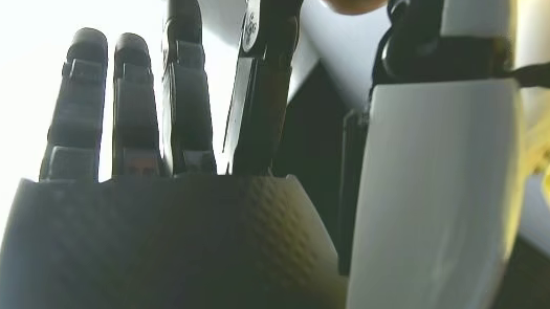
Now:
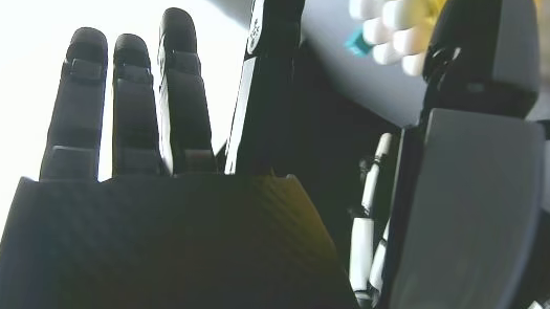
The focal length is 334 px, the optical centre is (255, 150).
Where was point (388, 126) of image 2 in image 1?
hidden
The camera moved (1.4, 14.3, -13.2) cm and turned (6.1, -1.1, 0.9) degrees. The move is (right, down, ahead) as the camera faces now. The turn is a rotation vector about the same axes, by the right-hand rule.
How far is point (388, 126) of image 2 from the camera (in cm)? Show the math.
Same point in image 1: hidden, so can't triangulate
Depth ~ 81.3 cm
